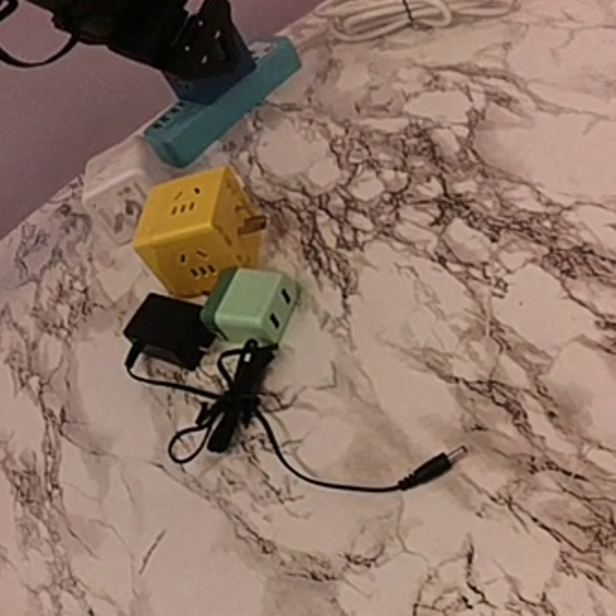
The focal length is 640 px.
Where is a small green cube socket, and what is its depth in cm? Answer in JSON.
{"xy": [253, 301], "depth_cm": 36.3}
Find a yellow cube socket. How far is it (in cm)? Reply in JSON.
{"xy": [200, 225], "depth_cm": 36.9}
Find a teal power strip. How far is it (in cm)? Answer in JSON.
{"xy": [187, 126], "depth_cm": 50.9}
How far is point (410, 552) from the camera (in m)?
0.28
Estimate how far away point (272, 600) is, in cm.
28.9
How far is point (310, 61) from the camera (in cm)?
55.4
